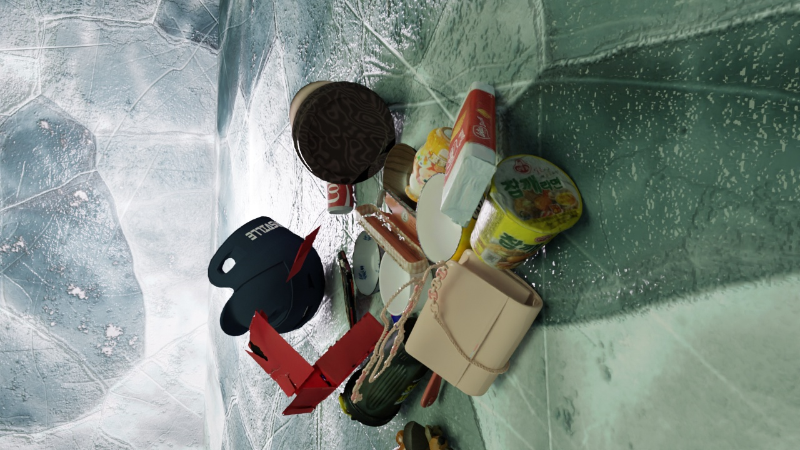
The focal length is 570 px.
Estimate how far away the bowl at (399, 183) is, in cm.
89.0
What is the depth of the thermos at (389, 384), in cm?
88.0
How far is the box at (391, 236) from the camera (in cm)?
84.7
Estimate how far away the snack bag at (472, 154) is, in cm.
65.8
